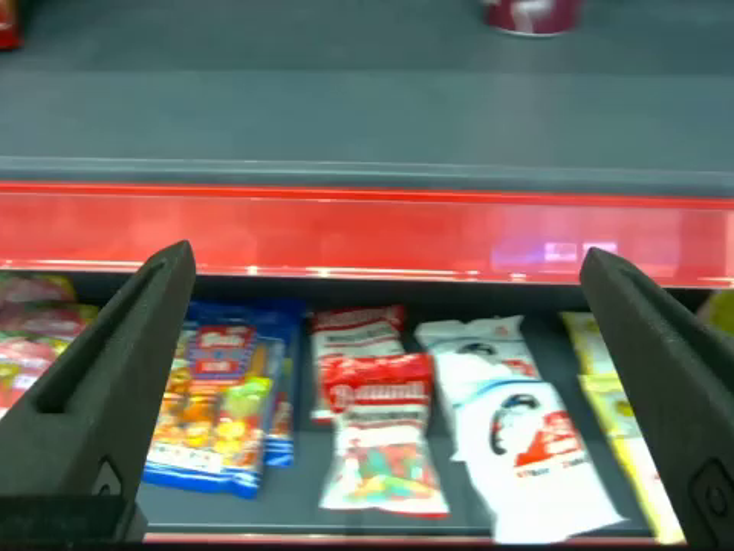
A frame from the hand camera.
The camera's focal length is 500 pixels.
What depth would a depth sensor at the camera report for the lower-shelf packets located at (370, 421)?
Answer:
approx. 0.474 m
Which is closest to the camera between the surface at (716, 499) and the surface at (580, 469)?
Answer:
the surface at (716, 499)
Tell me how far it is between the surface at (580, 469) and the lower-shelf packets located at (370, 421).
Answer:
approx. 0.187 m
